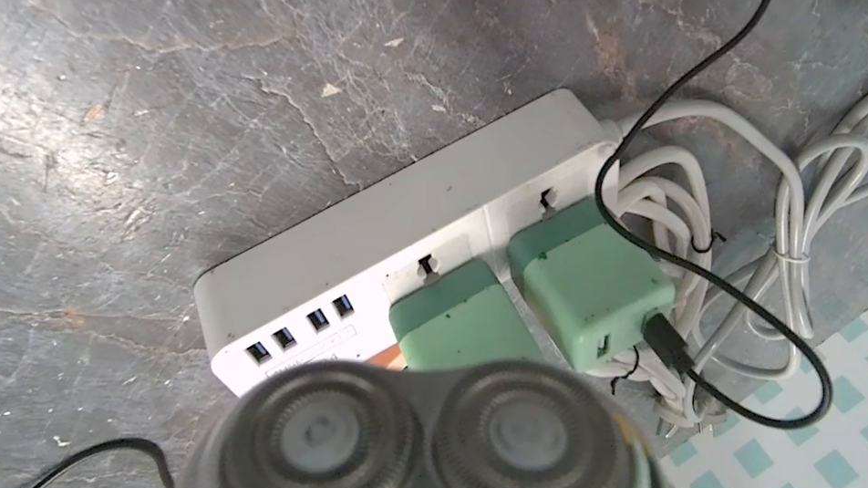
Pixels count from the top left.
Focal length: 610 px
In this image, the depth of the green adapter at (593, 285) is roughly 20.6cm.
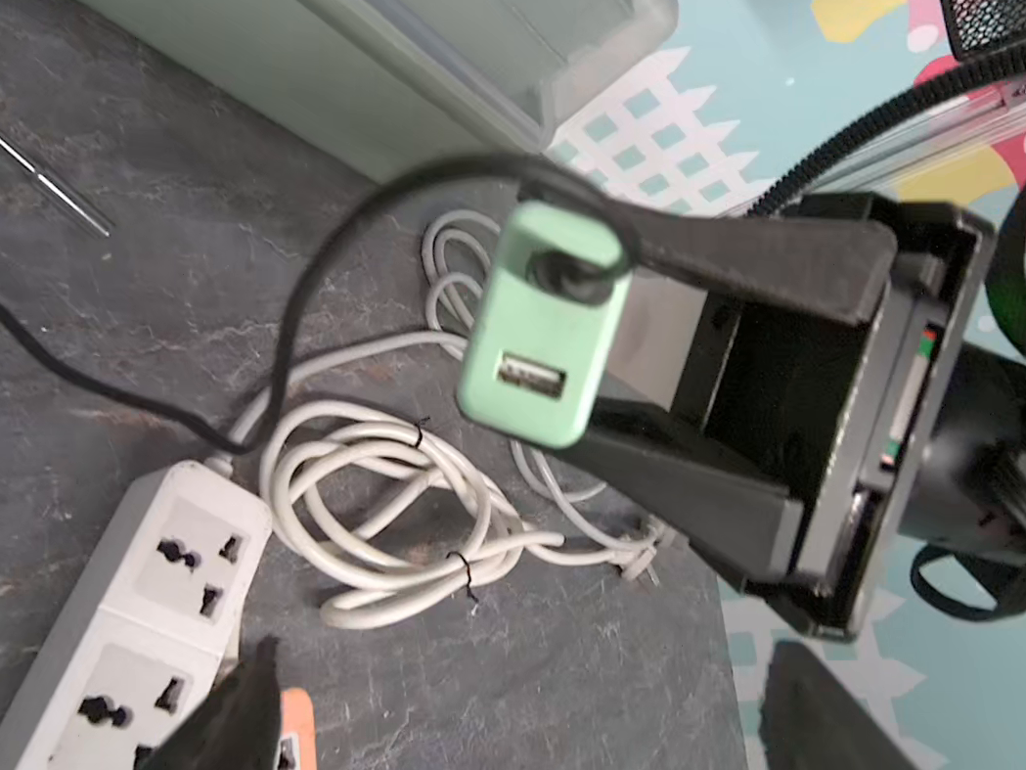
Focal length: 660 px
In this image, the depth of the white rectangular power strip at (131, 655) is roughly 21.8cm.
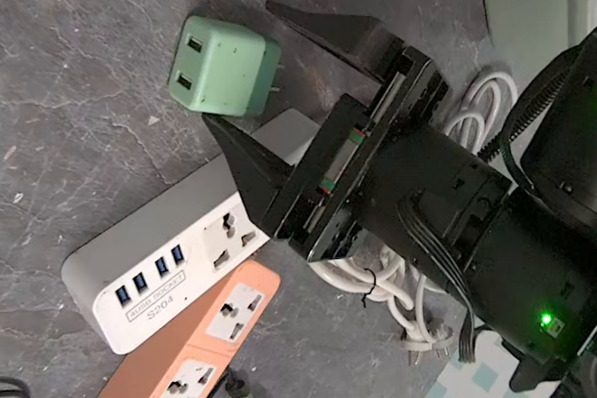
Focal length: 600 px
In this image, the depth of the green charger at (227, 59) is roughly 29.0cm.
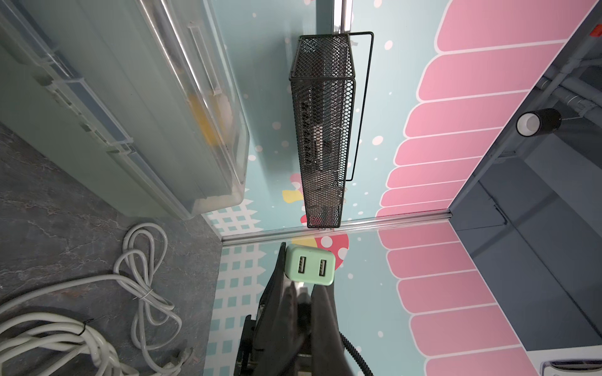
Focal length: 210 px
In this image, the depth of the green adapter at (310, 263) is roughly 18.1cm.
